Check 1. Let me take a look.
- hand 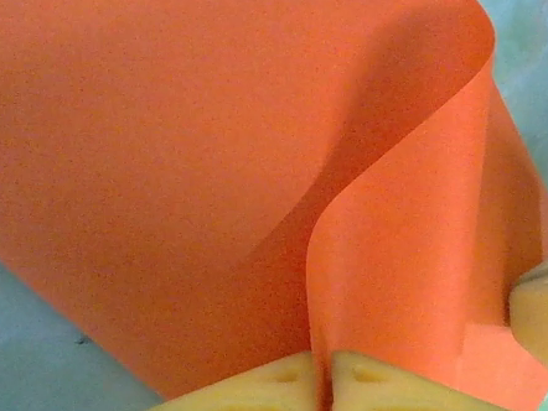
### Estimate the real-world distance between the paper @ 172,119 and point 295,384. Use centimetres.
4.7

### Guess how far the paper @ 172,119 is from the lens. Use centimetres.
8.3

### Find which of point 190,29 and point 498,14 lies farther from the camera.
point 498,14

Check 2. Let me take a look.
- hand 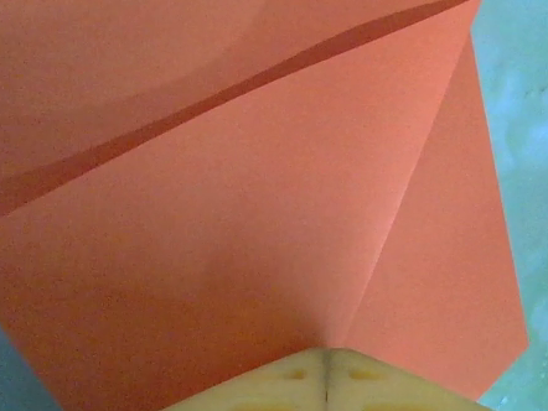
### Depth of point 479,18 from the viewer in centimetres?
10.2

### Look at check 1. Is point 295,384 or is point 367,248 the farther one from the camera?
point 367,248

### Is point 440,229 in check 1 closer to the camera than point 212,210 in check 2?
No.

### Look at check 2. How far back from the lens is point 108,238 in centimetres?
7.0

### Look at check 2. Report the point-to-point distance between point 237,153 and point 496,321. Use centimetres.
8.7

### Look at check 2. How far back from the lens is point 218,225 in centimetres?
7.8

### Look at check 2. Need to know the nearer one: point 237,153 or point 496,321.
point 237,153

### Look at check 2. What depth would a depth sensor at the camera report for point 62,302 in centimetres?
6.9

